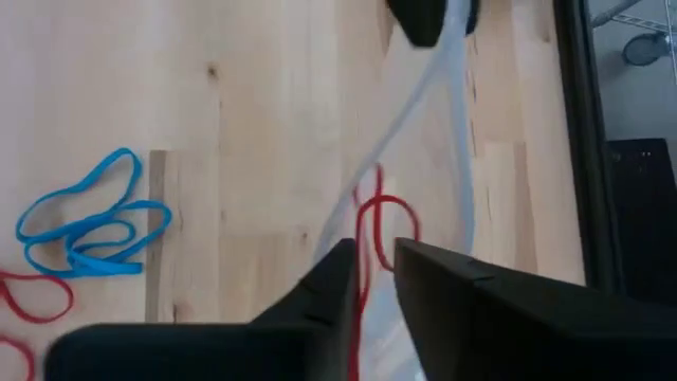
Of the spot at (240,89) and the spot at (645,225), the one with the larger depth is the spot at (645,225).
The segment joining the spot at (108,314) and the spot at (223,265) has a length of 7.2 cm.
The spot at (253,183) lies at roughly 24.0 cm from the camera.
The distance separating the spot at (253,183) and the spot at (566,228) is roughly 27.8 cm.
